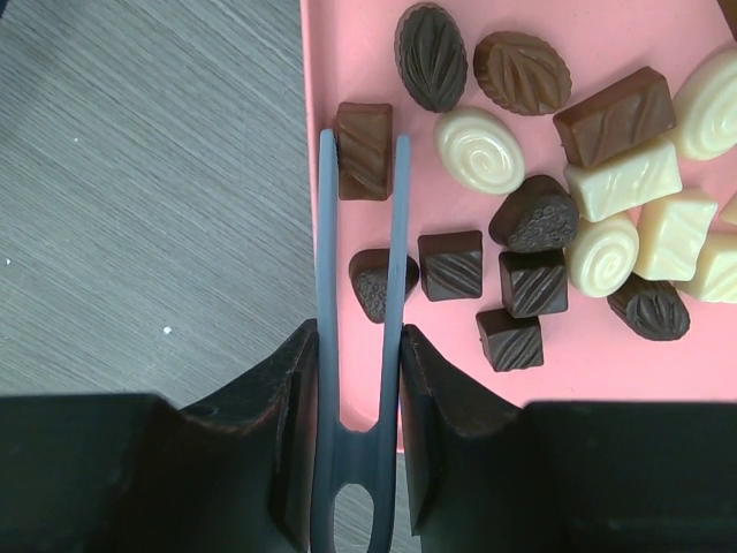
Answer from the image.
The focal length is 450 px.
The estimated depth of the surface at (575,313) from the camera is 20.1 cm.
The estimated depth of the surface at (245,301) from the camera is 21.2 cm.
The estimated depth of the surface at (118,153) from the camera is 18.3 cm.
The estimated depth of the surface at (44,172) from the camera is 18.9 cm.
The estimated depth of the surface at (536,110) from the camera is 14.9 cm.
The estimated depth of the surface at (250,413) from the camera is 7.0 cm.
